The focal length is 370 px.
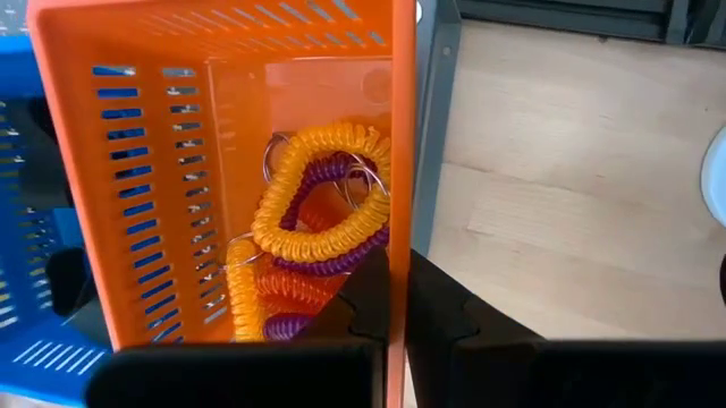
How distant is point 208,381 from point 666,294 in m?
0.33

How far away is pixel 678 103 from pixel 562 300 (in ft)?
0.51

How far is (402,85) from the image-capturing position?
78mm

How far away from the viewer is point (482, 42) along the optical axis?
253 millimetres

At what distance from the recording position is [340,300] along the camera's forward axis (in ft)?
0.24

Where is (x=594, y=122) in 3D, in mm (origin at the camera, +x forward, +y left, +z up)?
(247, -158, 53)

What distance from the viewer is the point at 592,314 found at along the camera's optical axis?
0.28 meters

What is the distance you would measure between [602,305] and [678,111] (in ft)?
0.47

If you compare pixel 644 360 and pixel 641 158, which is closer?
pixel 644 360

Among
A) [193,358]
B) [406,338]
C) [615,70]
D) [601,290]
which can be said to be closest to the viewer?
[193,358]

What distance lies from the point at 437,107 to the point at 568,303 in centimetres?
18.2

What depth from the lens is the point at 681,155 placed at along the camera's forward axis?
0.24 meters

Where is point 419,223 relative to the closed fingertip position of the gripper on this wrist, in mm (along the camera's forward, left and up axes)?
(191, -37, 1)

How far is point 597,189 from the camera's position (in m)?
0.26

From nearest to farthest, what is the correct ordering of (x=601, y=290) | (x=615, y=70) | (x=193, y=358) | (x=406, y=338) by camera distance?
(x=193, y=358)
(x=406, y=338)
(x=615, y=70)
(x=601, y=290)

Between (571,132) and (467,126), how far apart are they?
0.07 m

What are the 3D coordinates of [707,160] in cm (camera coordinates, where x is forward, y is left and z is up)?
(23.3, -22.2, 2.6)

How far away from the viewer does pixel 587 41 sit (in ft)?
0.77

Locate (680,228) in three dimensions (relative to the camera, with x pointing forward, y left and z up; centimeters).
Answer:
(24.9, -21.8, -1.8)

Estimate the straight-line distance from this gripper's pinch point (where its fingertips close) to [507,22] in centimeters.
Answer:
20.6

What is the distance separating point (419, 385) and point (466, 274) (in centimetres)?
23.1

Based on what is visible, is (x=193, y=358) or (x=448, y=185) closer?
(x=193, y=358)

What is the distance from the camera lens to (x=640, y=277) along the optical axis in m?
0.27

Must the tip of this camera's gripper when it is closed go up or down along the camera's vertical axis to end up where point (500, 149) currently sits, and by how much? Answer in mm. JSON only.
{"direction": "up", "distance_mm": 57}

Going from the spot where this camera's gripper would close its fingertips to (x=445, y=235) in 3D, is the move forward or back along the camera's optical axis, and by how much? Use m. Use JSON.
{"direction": "forward", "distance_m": 0.187}

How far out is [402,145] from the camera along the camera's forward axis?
0.08 metres
